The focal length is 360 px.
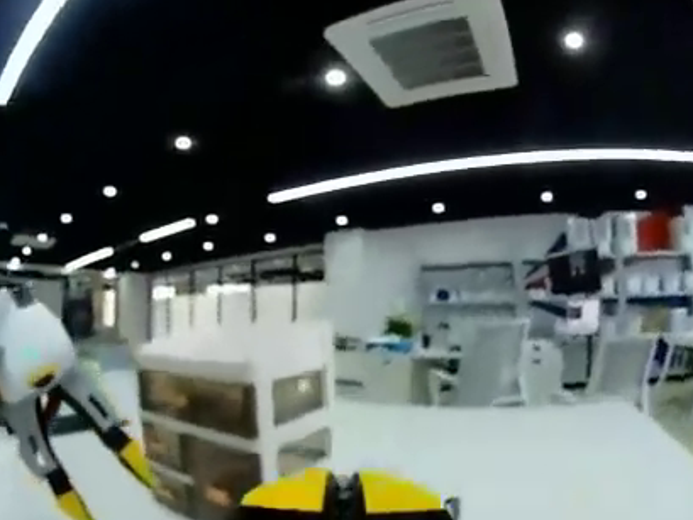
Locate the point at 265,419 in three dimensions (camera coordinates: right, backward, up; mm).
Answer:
(-81, -320, -154)

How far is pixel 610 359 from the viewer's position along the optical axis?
136.9 cm

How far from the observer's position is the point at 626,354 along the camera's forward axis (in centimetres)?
135.4

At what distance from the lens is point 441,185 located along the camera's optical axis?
15.483 ft

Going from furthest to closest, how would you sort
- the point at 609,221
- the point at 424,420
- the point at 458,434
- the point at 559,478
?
the point at 609,221
the point at 424,420
the point at 458,434
the point at 559,478

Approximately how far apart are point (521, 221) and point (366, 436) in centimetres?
492.6

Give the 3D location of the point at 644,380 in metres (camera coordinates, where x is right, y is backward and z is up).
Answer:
(1.621, -1.362, -0.586)

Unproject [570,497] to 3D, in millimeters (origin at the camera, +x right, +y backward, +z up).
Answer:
(317, -347, -320)

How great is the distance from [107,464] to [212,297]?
5773 mm

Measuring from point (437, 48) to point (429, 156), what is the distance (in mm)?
1968

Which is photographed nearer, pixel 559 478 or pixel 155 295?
pixel 559 478

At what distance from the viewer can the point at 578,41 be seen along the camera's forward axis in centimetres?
153.3

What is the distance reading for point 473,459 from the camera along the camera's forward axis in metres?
0.55

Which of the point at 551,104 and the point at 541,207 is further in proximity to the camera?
the point at 541,207

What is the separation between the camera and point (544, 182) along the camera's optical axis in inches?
166.83

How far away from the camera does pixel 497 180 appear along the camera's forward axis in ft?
14.40

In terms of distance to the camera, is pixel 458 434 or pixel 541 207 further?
pixel 541 207

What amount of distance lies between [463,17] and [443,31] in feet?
0.49

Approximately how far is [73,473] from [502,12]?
2303mm

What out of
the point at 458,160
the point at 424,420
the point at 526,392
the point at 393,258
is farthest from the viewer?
the point at 393,258

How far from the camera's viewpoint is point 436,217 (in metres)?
5.31

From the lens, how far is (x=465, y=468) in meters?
0.52

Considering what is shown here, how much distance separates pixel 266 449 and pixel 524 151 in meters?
3.75
